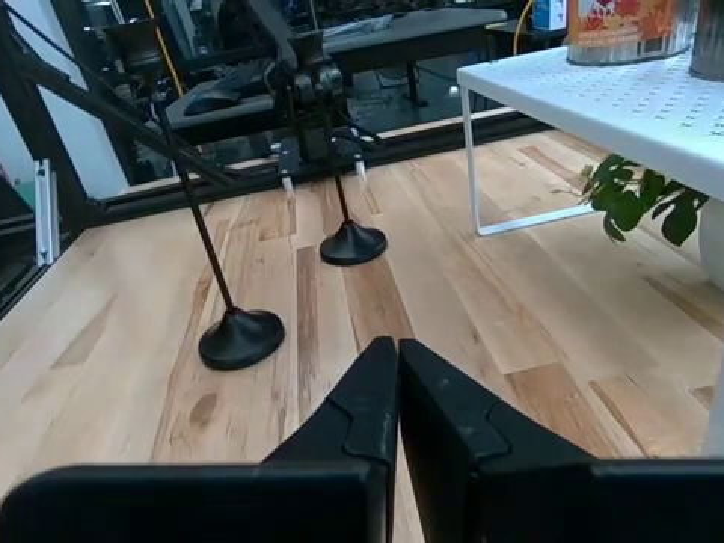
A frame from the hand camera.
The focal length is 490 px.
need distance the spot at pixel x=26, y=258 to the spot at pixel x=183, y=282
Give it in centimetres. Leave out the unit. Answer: 30.4
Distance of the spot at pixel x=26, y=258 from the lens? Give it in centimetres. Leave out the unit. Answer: 65.0
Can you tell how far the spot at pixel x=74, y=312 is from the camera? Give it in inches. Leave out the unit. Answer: 19.3
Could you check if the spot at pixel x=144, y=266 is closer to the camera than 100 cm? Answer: yes
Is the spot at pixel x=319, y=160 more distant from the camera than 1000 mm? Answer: no
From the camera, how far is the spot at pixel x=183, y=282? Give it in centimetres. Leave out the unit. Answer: 51.0
